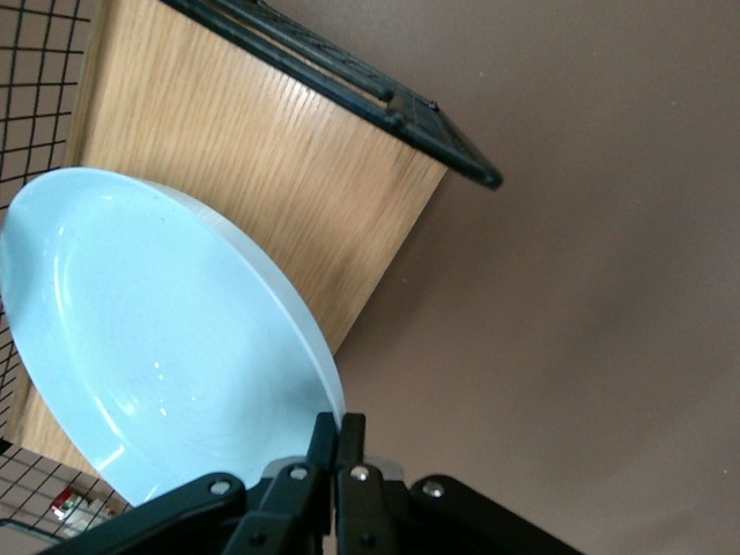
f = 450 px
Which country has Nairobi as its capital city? Kenya
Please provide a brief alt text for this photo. Gripper beside a glossy plate and wooden board
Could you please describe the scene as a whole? A gripper reaches in from the bottom of the view, with its jaws at the rim of a smooth, shallow dish. Behind the dish are a surface with visible wood grain and some wire mesh. A plain, brownish surface fills the right side of the view.
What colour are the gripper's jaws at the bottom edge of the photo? The gripper's jaws are black.
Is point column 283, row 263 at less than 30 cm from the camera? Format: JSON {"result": true}
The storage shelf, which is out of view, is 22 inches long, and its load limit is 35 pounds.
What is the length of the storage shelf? The storage shelf is 22 inches long.
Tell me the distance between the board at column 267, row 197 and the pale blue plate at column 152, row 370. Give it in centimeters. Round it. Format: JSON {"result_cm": 10}
